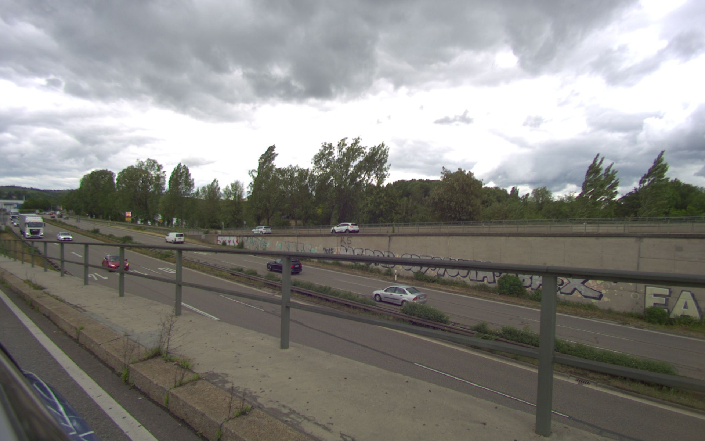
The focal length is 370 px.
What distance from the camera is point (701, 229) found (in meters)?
28.9

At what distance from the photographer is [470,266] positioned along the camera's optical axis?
3466 centimetres

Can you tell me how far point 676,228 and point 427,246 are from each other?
2030 centimetres

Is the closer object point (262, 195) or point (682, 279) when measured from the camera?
point (682, 279)

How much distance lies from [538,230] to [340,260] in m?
22.4

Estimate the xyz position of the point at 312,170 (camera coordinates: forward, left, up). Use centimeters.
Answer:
(7013, 662, 905)

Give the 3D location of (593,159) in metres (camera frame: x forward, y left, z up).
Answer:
(37.08, -24.94, 5.85)

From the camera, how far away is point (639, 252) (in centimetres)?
2636

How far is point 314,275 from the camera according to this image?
41.0m

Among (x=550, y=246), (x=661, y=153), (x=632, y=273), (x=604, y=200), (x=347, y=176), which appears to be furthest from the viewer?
(x=347, y=176)

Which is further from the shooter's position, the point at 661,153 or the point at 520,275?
the point at 661,153

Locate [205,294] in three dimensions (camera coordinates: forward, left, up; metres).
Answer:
(29.20, 11.31, -5.83)

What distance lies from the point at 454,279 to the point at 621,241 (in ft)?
45.1

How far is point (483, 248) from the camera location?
3386 centimetres

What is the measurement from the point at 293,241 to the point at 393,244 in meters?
17.4

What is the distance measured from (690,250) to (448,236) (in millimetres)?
17379

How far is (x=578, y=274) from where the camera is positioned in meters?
28.8

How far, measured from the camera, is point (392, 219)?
2092 inches

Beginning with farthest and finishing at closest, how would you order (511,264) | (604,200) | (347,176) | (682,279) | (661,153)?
(347,176), (604,200), (661,153), (511,264), (682,279)

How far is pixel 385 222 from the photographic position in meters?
52.9

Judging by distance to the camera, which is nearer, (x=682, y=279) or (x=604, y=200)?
(x=682, y=279)

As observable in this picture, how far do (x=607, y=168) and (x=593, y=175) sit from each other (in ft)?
24.7

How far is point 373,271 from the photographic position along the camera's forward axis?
138 feet
